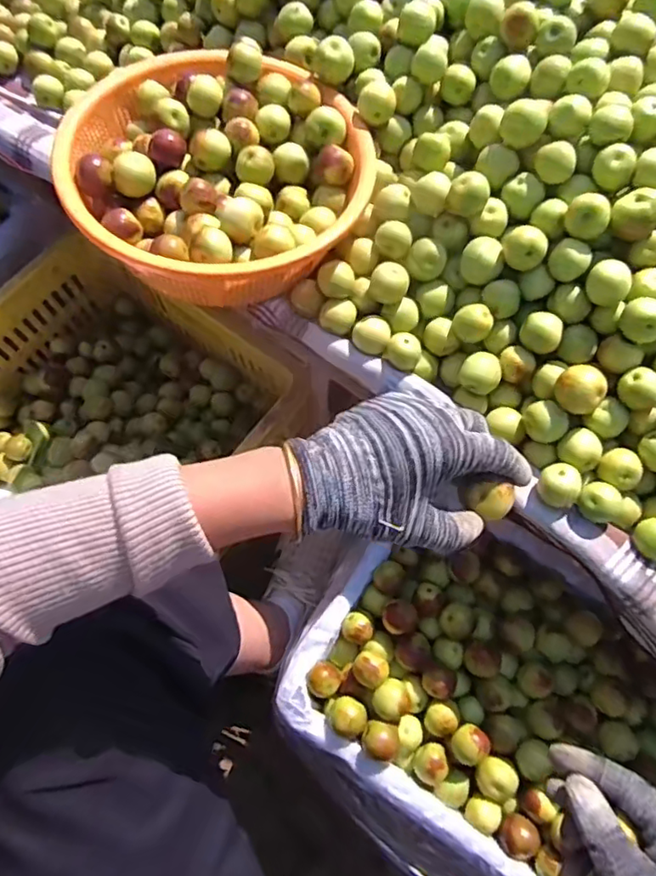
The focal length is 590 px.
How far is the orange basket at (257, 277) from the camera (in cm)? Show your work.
Endpoints: (50, 170), (376, 170)
Actual size: about 28.7 cm
Apparent size = 376 - 50 = 326 px
Depth = focal length * actual size / apparent size = 590 * 28.7 / 326 = 51.9 cm
